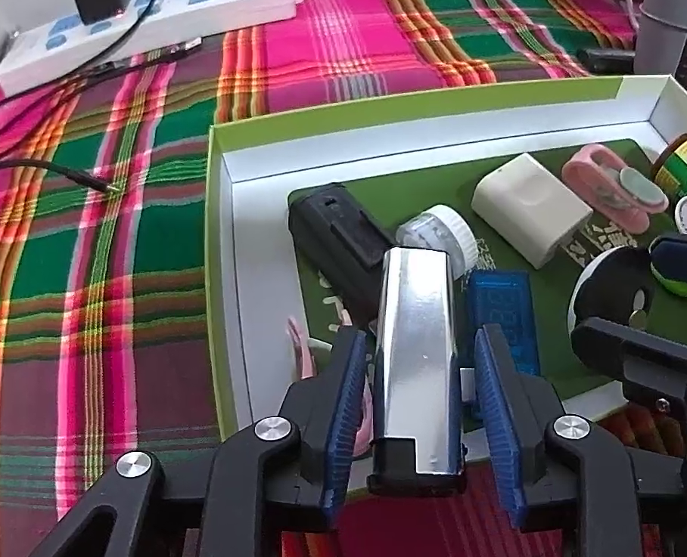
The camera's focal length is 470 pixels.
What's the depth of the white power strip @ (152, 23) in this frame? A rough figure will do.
about 0.28 m
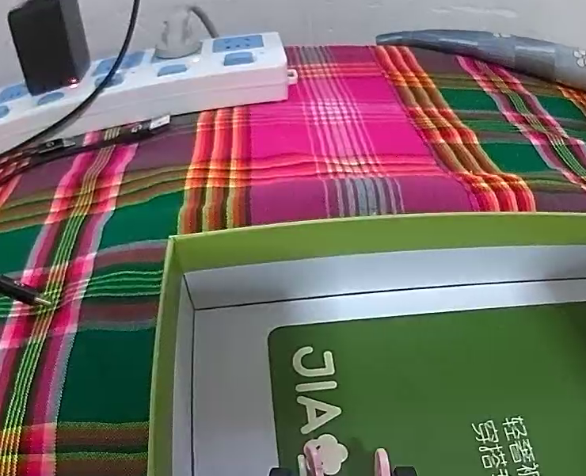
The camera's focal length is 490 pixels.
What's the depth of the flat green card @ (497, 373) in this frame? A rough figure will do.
about 0.14 m
